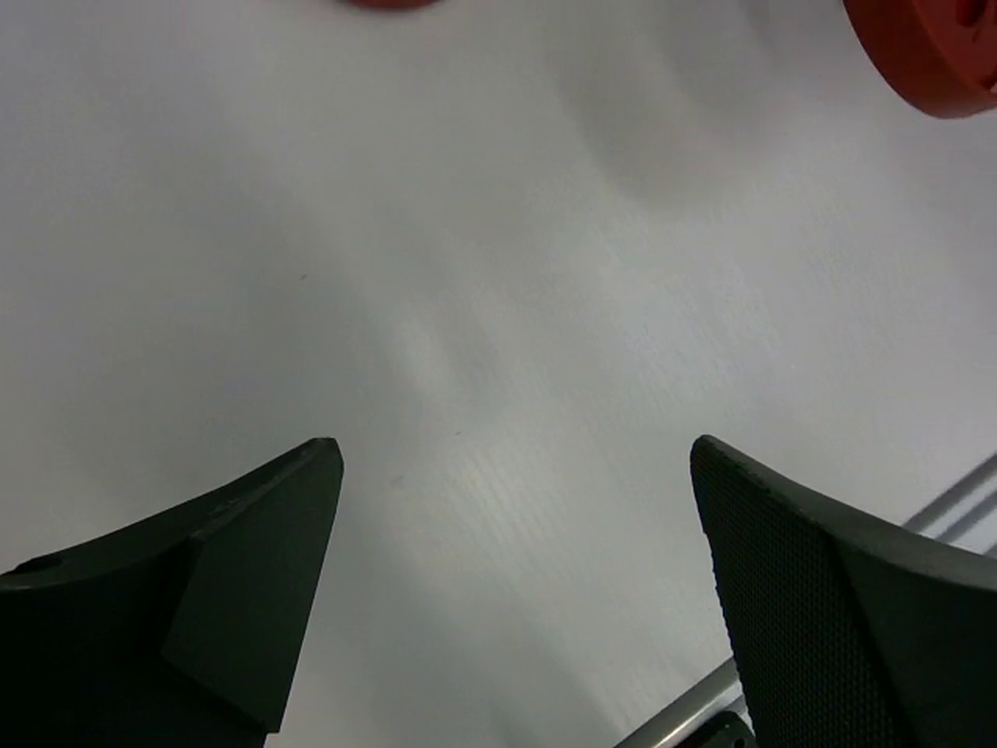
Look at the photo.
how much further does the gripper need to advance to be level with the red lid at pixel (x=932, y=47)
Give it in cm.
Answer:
About 13.1 cm along the axis.
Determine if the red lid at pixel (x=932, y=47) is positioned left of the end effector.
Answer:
No
